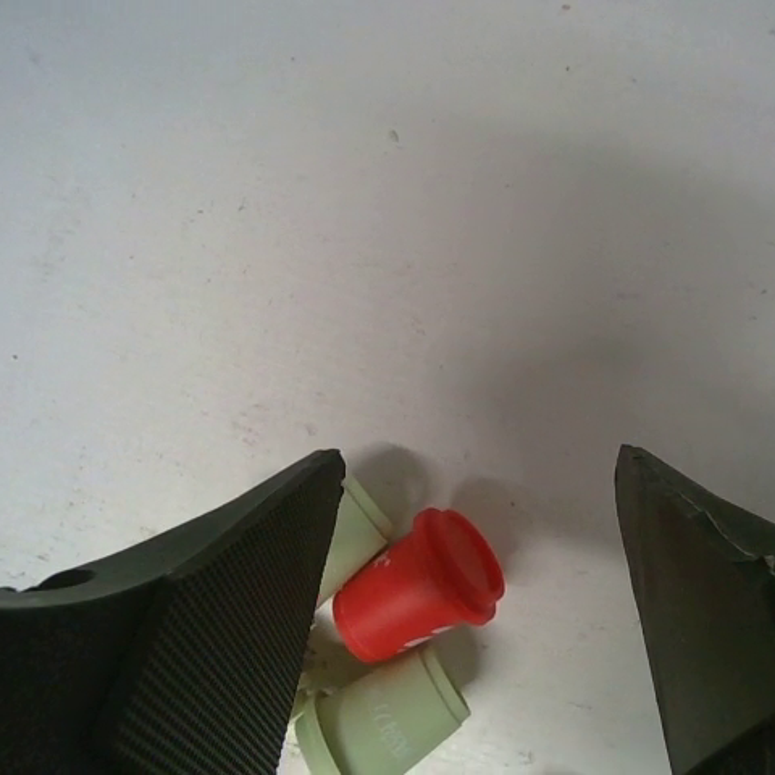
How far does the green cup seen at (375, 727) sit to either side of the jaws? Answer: 0.9 in to the left
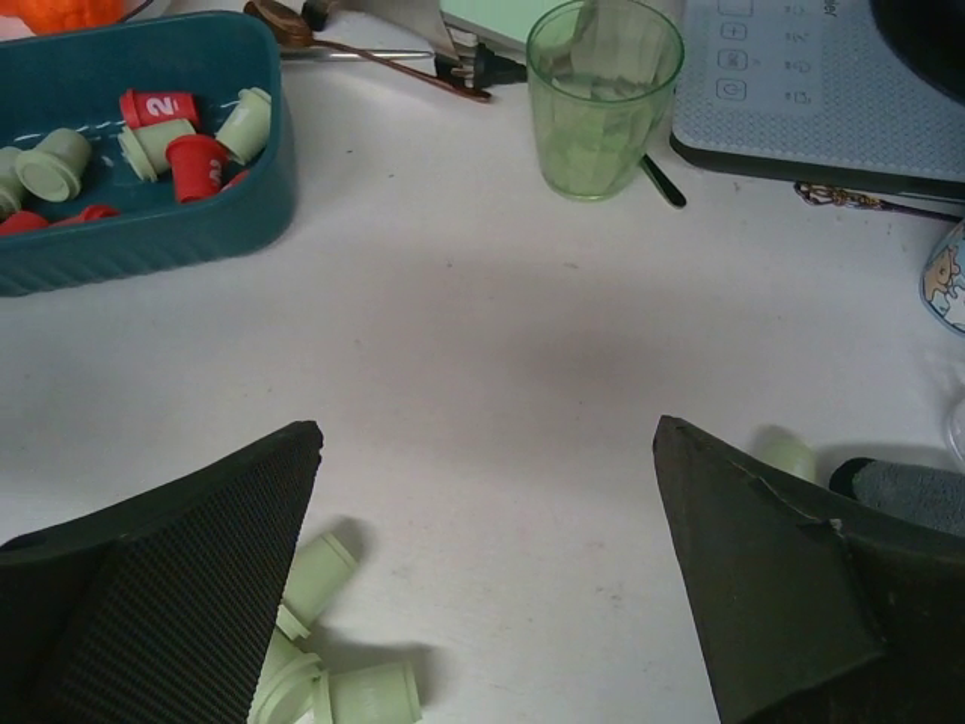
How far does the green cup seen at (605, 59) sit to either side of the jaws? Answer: 3.0 in to the right
